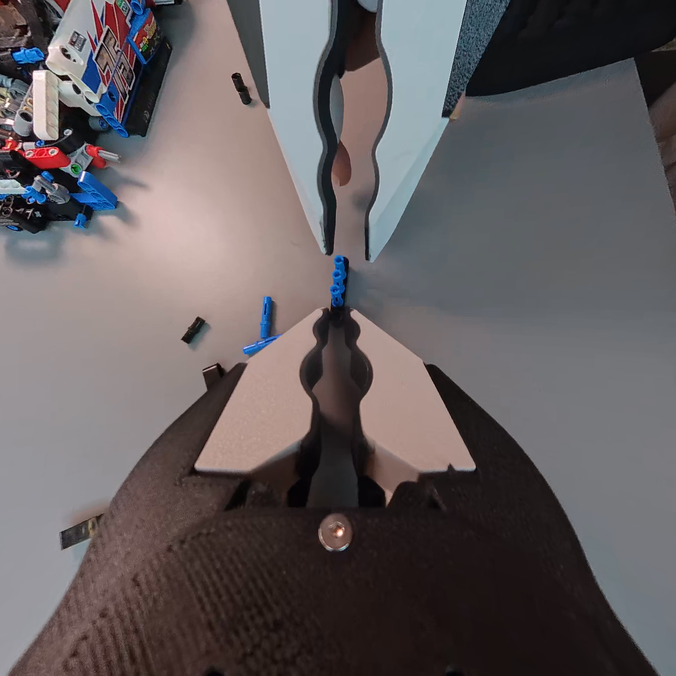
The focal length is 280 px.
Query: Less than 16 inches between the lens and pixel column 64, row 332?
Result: yep
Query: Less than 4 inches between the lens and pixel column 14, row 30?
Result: nope
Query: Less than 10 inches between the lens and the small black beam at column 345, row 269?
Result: yep
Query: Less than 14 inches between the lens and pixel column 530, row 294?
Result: yep
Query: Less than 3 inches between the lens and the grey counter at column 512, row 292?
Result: nope
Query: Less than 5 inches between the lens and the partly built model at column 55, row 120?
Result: nope
